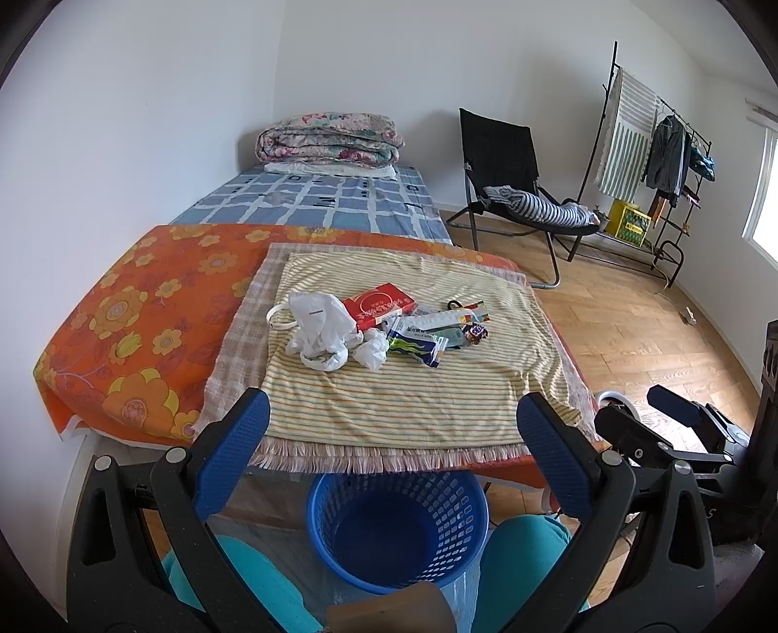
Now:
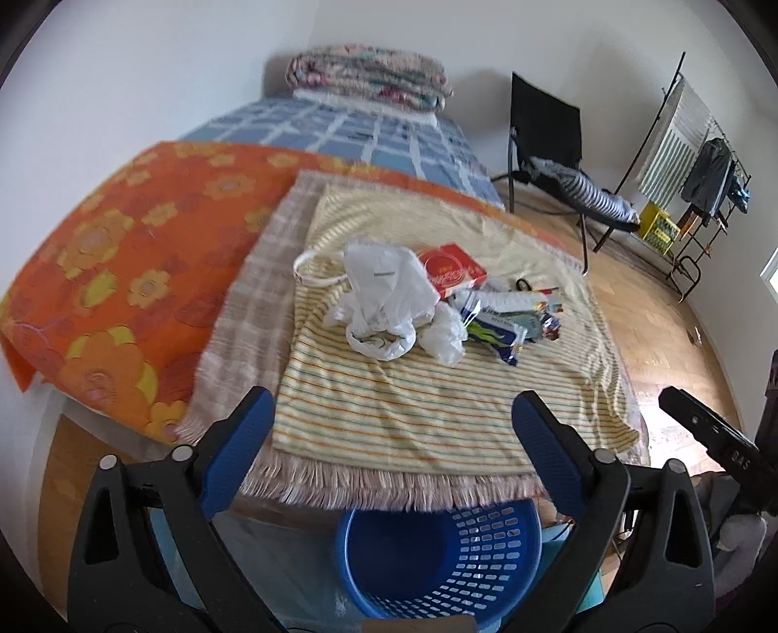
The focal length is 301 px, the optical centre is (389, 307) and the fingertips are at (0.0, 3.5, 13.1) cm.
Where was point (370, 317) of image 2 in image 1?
[313, 343]
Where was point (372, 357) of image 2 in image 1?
[319, 370]
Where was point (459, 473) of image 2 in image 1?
[387, 446]
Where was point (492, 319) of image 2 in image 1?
[415, 334]
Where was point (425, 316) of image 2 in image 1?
[356, 339]
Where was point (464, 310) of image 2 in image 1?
[390, 332]
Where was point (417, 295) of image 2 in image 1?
[340, 324]
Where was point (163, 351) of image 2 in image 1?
[181, 381]
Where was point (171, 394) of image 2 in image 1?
[188, 406]
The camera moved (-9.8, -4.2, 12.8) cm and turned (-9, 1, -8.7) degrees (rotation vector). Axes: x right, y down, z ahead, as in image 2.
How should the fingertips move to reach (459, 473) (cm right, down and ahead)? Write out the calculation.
In image 1: (387, 446)
Lens distortion: too large to triangulate
Depth ≈ 25.1 cm
Right of the camera ≈ 6.7 cm
Down from the camera ≈ 15.9 cm
From the fingertips = (right, down, depth) − fingertips = (6.7, 15.9, 25.1) − (0.0, 3.5, 13.1) = (6.7, 12.4, 12.0) cm
Would the fingertips close on that exact spot? no
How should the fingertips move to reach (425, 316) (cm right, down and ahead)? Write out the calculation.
In image 1: (356, 339)
Lens distortion: small
Corrected for the turn = (356, 339) rotated by (9, -1, 8.7) degrees = (350, 286)
Shift in x = 350 − 425 = -75 px
Pixels from centre = 350 − 389 = -39 px
Depth = (focal length × move right − pixels from centre × move ahead) ÷ shift = (301 × (-9.8) − (-39) × 12.8) ÷ (-75) = (-2949.8 − (-499.2)) ÷ (-75) = -2450.6 ÷ (-75) = 32.7 cm
Right of the camera = (x − centre x) × depth ÷ focal length = (425 − 389) × 32.7 ÷ 301 = 3.9 cm
Down from the camera = (y − centre y) × depth ÷ focal length = (316 − 307) × 32.7 ÷ 301 = 1.0 cm
From the fingertips = (right, down, depth) − fingertips = (3.9, 1.0, 32.7) − (0.0, 3.5, 13.1) = (3.9, -2.5, 19.6) cm
Would the fingertips close on that exact spot? no
